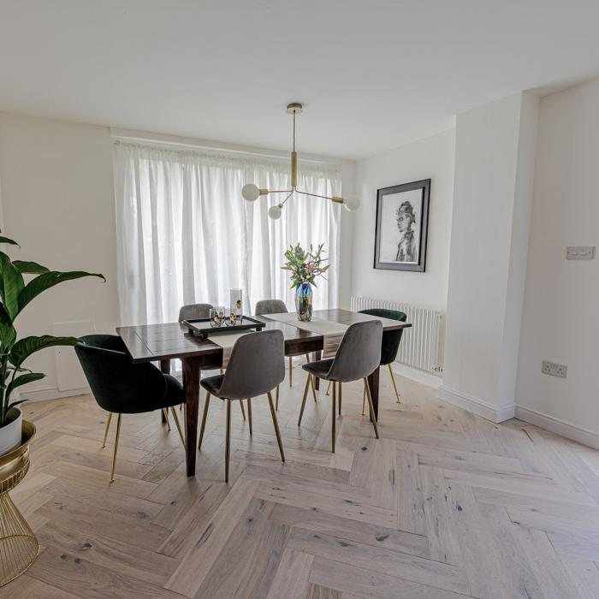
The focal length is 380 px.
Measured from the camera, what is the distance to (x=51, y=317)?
3.52 meters

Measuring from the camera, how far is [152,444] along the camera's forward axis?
8.96 feet

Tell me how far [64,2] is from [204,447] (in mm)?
2644

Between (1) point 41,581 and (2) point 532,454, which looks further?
(2) point 532,454

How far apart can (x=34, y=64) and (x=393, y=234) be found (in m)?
3.47

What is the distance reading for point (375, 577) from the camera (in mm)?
1640

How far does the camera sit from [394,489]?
223cm

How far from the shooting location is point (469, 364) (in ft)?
10.8

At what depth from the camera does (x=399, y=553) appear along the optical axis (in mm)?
1766

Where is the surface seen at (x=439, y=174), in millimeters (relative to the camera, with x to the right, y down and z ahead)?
(1406, -1260, 3838)

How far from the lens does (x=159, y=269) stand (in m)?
3.94

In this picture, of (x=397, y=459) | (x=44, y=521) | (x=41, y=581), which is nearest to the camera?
(x=41, y=581)

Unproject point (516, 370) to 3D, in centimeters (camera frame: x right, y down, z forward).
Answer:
(178, 59, 314)

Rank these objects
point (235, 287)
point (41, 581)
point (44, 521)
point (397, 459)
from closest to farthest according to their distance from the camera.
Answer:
point (41, 581), point (44, 521), point (397, 459), point (235, 287)

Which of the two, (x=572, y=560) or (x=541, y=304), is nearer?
(x=572, y=560)

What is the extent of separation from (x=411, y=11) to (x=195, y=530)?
9.08 feet

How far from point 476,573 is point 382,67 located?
2.78 metres

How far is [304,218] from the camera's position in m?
4.70

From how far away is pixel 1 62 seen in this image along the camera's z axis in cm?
238

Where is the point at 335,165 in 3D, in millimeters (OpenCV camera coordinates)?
(463, -1704, 4859)

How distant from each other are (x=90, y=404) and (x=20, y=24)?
2.83 meters

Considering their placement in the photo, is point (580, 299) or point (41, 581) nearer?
point (41, 581)

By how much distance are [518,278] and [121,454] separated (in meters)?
3.19
